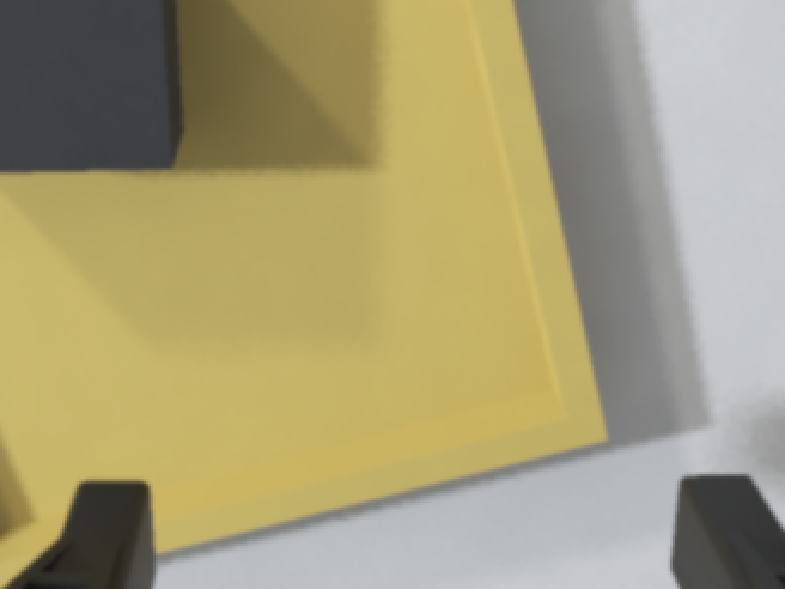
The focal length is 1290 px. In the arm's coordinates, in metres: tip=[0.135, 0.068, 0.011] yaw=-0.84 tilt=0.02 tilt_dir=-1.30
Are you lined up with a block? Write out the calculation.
Block: pixel (37, 53)
Going straight down, the gripper lands at: (380, 319)
Gap right in the image ≈ -0.044 m
Gap up in the image ≈ 0.044 m
Image right, in the arm's axes = (cos(yaw), sin(yaw)) = (cos(-0.84), sin(-0.84)) = (0.667, -0.745)
Image up, in the arm's axes = (-sin(yaw), cos(yaw)) = (0.745, 0.667)
Move = gap right × image right + gap up × image up = -0.044 × (0.667, -0.745) + 0.044 × (0.745, 0.667) = (0.003, 0.062) m
Target = tip + move = (0.135, 0.068) + (0.003, 0.062) = (0.138, 0.130) m
Length of the move = √(0.003² + 0.062²) = 0.062 m
Lined up (within 0.02 m)? 0.062 ≥ 0.02, so no
